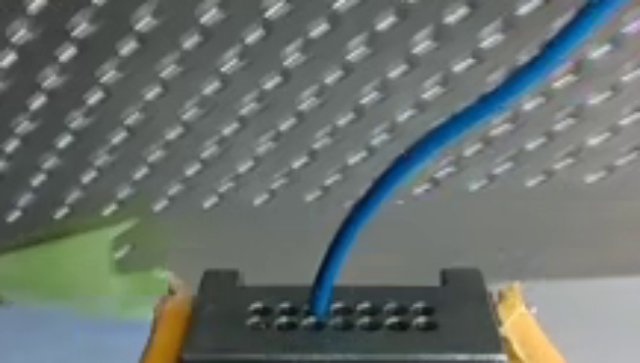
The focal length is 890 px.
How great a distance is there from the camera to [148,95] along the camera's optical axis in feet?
0.972

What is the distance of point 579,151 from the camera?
302 mm

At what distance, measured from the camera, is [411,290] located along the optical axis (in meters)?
0.127

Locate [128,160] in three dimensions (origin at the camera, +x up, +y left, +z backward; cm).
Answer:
(0.7, 7.0, -32.4)

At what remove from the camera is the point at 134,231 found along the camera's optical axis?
1.184 feet

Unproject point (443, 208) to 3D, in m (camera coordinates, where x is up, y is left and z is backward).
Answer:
(-0.010, -0.047, -0.332)

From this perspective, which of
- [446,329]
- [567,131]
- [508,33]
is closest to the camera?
[446,329]

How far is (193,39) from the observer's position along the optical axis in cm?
27.7

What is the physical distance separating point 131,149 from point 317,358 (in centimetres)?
21.8

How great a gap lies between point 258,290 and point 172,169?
0.203 metres

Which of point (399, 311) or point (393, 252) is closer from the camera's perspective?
point (399, 311)

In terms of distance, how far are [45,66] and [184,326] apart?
0.602 feet

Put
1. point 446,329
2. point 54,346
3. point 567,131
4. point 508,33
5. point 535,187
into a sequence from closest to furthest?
point 446,329, point 508,33, point 567,131, point 535,187, point 54,346

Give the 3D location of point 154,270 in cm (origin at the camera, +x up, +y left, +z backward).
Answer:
(-3.8, 7.2, -38.4)

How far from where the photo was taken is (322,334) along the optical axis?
0.389 ft

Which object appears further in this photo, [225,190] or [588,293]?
[588,293]

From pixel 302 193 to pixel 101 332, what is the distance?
176mm

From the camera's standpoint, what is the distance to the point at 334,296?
12.6 centimetres

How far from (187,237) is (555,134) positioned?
0.153 meters

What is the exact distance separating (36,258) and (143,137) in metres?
0.097

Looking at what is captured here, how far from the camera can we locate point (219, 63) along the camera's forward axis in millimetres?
281

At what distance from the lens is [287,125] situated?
0.303m

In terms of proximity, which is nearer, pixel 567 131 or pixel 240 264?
pixel 567 131
